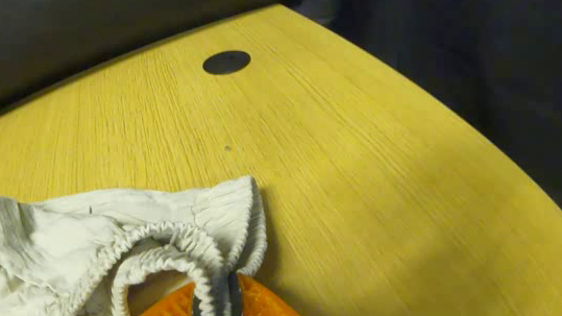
Distance of point (405, 242) from the lens (inches)? Leave out the unit.
7.7
Please verify whether the lens is less than 30 inches from point (222, 35). (Y/N)
Y.
Compared with point (115, 117), is point (301, 198) closer to the camera? (Y/N)
Y.
